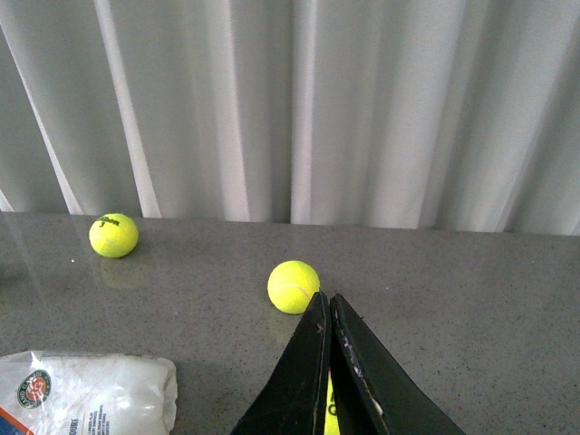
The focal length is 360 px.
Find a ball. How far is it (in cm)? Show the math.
Pixel: (293, 283)
Edge pixels: (276, 308), (307, 263)
Size in the image = sqrt((307 - 276)**2 + (308 - 263)**2) = 55 px
True size ~ 6.8 cm
Distance = focal length * true size / size in the image = 360 * 6.8 / 55 = 44.5 cm
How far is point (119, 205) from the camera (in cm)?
72.6
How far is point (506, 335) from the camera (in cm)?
45.0
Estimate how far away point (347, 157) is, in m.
0.631
